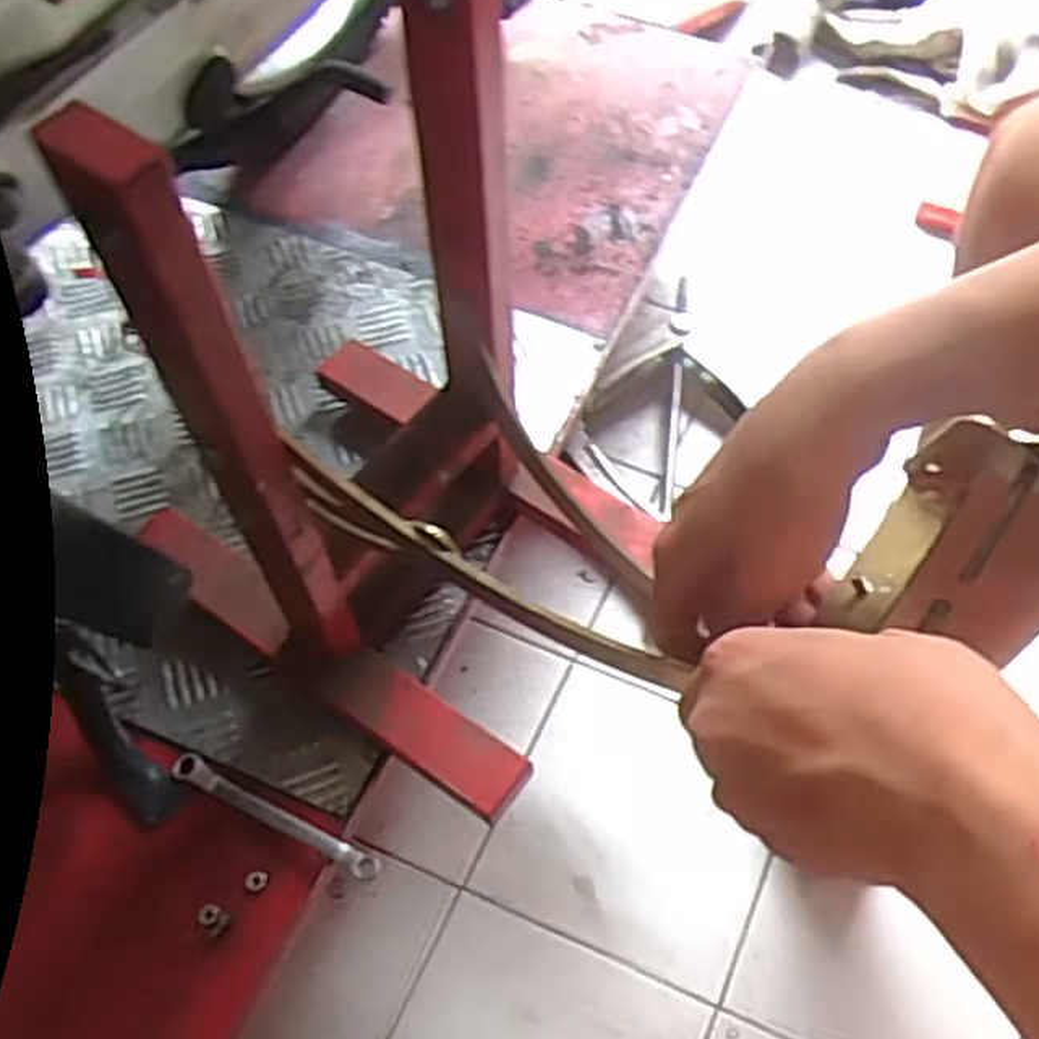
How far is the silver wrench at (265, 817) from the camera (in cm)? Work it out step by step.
Edges: (175, 762), (377, 872)
True size parallel to the image plane ≈ 13.0 cm
Apparent size = √((377 − 175)² + (872 − 762)²) = 230 px
Focal length ≈ 1010 px
Distance = focal length × true size / apparent size = 1010 × 13.0 / 230 = 57.1 cm
